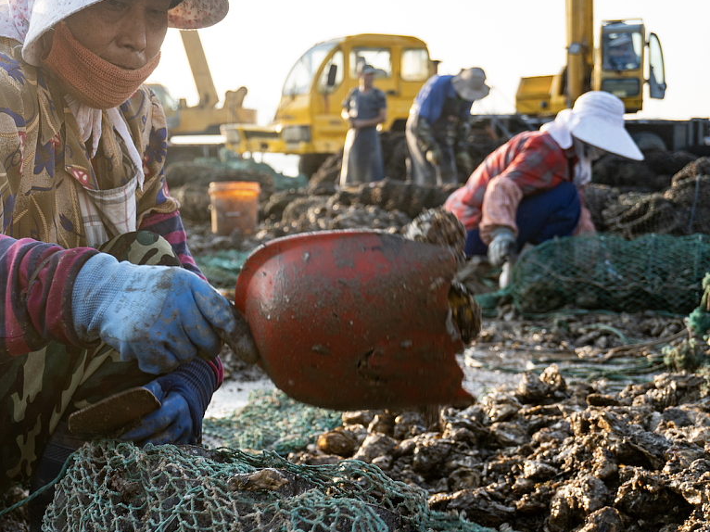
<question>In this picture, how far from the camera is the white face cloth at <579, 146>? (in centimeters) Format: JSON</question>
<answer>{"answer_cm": 447}</answer>
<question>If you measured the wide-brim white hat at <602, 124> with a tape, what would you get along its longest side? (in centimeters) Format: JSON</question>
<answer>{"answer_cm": 37}</answer>
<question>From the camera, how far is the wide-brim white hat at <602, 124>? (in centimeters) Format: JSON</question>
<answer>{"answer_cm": 438}</answer>
